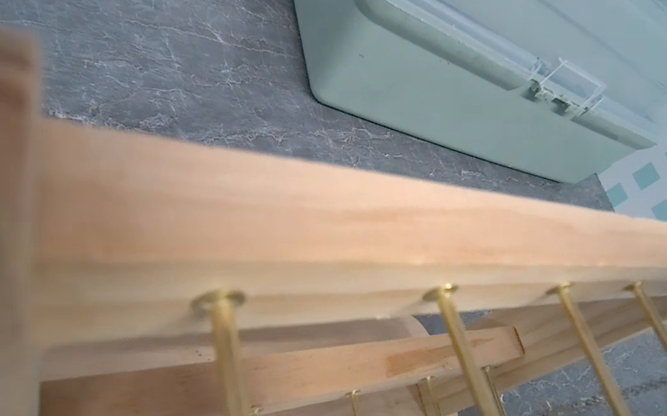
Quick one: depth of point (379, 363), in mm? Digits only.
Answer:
162
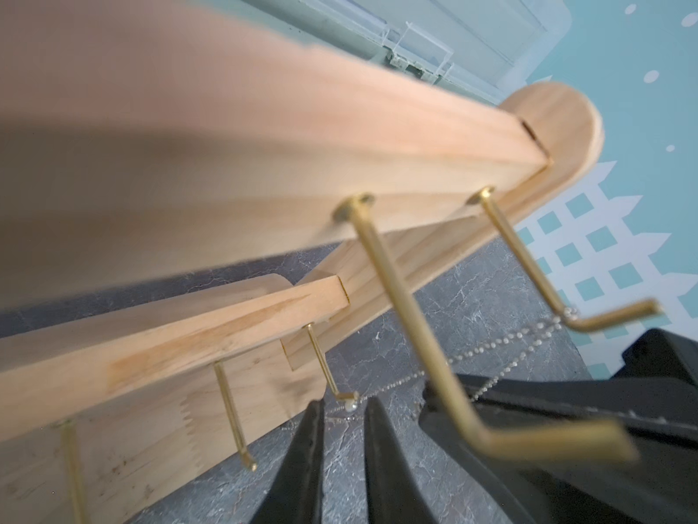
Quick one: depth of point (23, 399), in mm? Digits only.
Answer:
71
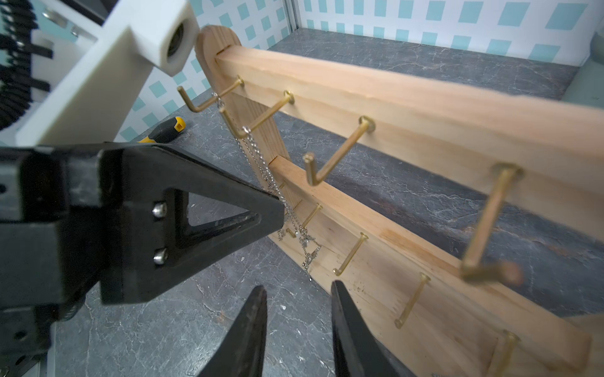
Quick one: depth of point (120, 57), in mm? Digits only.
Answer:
94
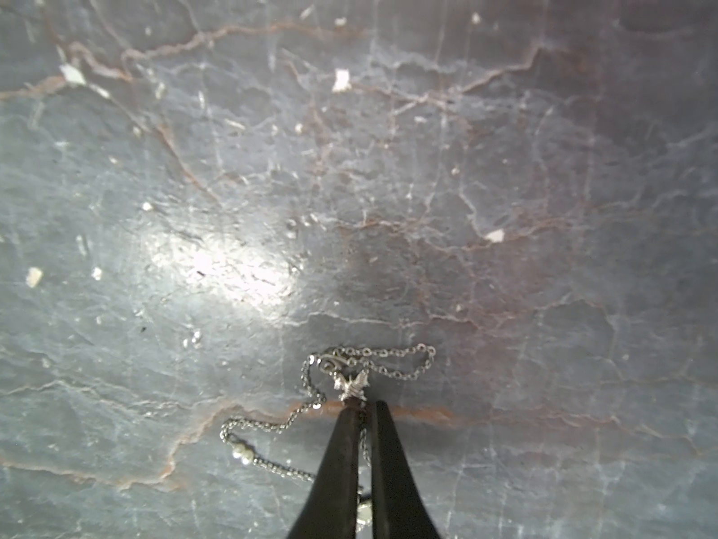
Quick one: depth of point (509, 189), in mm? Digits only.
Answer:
76
